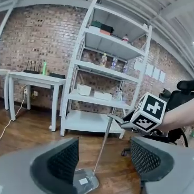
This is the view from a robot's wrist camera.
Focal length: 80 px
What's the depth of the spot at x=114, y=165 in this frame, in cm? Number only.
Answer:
71.5
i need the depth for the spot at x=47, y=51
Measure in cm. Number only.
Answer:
130.9
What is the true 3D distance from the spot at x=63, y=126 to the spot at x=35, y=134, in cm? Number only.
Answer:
43.3
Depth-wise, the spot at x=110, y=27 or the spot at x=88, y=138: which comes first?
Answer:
spot at x=110, y=27
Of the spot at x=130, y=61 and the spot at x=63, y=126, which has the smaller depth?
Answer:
spot at x=63, y=126
